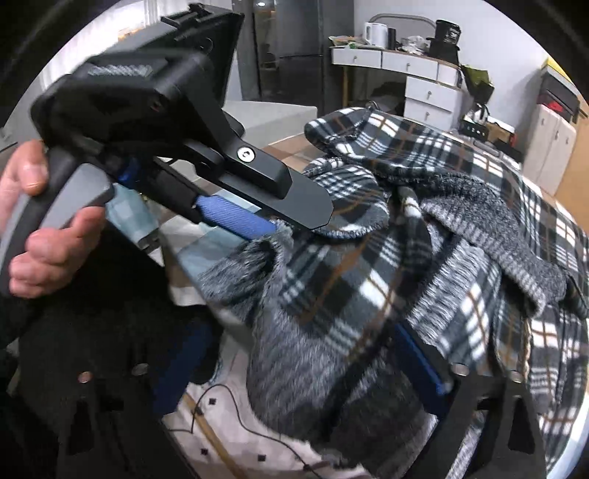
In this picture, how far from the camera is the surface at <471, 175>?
21.1cm
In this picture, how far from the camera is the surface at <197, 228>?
25.0cm
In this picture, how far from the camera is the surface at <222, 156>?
8.5cm
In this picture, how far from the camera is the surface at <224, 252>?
22.1cm
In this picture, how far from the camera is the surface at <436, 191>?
20.4cm
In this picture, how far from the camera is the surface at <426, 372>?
7.0cm
